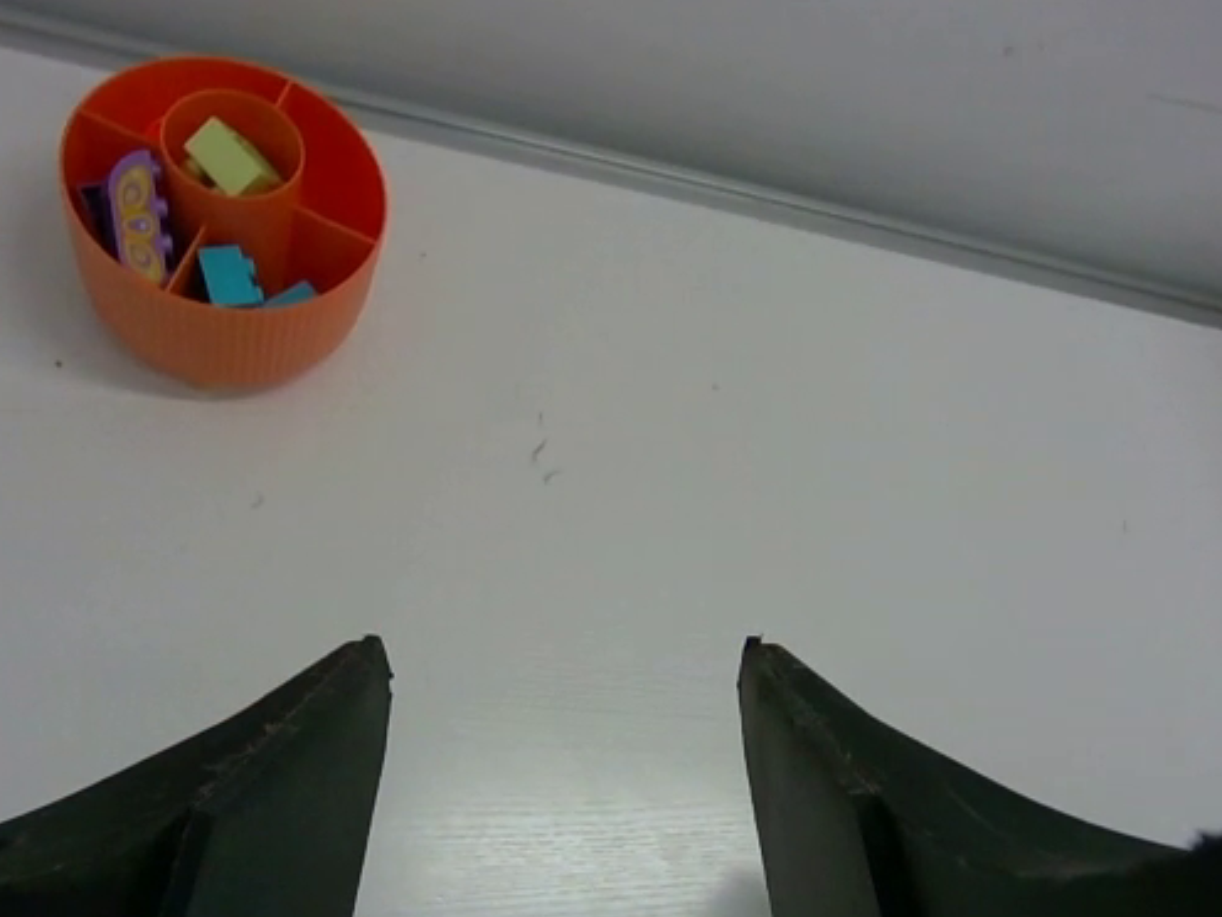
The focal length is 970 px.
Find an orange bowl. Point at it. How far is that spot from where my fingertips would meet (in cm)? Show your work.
Where the fingertips would meet: at (559, 661), depth: about 14.9 cm
Orange bowl: at (316, 225), depth: about 47.1 cm
Ahead = object depth - fingertip depth = 47.1 - 14.9 = 32.2 cm
Right of the fingertips: about -13.3 cm
Down from the fingertips: about -17.3 cm
Distance = sqrt(ahead^2 + right^2 + down^2) = sqrt(32.2^2 + (-13.3)^2 + (-17.3)^2) = 38.9 cm
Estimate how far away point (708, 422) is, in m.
0.631
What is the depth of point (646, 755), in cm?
53.3
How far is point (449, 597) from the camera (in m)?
0.525
